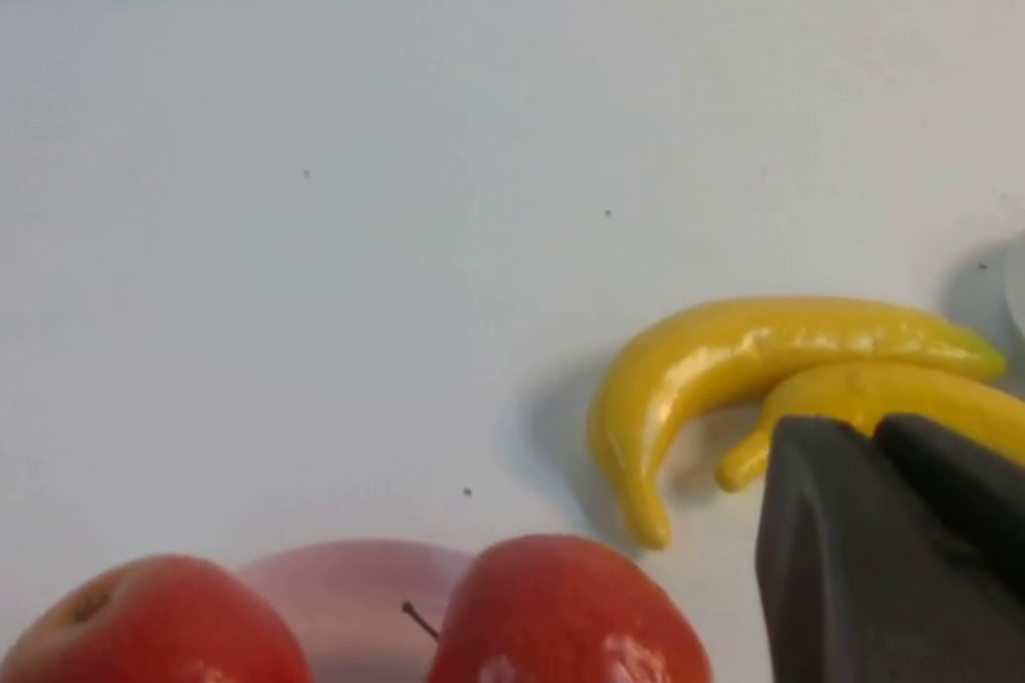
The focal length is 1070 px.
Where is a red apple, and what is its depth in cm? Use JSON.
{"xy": [548, 607], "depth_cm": 25.0}
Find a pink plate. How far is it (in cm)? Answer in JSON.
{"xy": [341, 592], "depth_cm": 35.0}
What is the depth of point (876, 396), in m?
0.391
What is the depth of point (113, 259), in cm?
48.0
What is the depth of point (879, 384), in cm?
39.4
